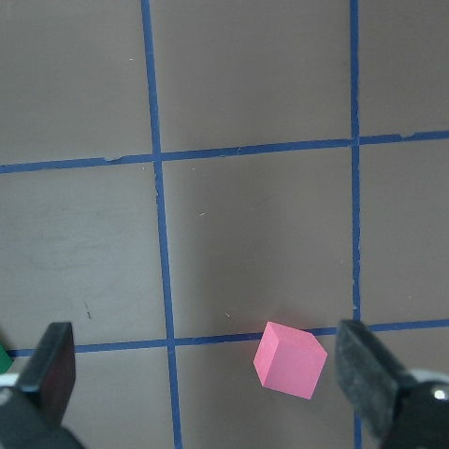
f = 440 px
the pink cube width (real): 3 inches
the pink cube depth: 19 inches
